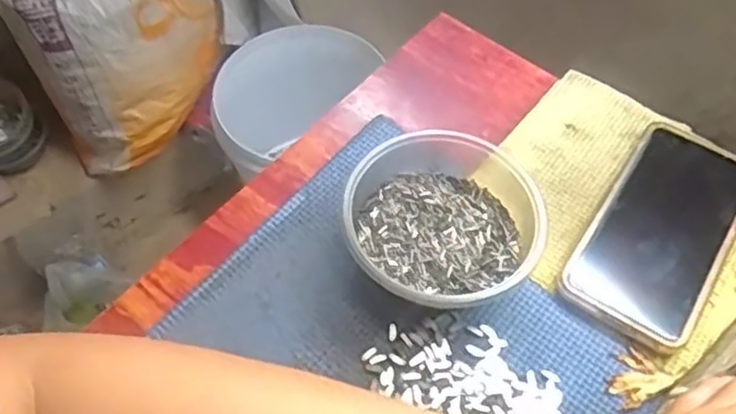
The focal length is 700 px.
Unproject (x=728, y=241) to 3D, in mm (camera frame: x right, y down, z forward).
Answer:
(222, 22, 443)

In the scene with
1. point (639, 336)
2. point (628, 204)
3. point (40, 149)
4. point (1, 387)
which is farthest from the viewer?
point (40, 149)

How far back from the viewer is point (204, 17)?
1072mm

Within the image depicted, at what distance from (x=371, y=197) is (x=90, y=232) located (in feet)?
2.781

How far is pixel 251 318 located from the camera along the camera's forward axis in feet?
1.353

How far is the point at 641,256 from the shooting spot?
0.434 meters

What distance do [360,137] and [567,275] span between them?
168 mm

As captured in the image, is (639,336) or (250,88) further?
(250,88)

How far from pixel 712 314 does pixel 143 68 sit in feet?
2.682

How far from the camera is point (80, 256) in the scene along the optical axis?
44.72 inches

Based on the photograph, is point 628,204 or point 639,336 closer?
point 639,336

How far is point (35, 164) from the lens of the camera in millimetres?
1103

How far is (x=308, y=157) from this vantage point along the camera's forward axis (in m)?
0.486

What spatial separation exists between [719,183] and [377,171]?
22.5 centimetres

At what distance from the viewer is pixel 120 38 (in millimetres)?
951

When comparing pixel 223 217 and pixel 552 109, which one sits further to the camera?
pixel 552 109

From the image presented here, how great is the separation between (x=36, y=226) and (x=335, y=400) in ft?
3.108

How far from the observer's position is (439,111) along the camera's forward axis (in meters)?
0.520

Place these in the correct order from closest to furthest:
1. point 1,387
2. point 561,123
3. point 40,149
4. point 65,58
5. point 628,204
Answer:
point 1,387, point 628,204, point 561,123, point 65,58, point 40,149

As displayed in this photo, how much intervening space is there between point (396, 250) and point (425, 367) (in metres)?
0.069

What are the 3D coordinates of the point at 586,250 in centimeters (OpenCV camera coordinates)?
(13.5, 2.7, 43.9)

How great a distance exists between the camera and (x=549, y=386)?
395mm

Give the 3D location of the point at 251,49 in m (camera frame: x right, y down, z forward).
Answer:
(-0.183, -0.249, 1.094)
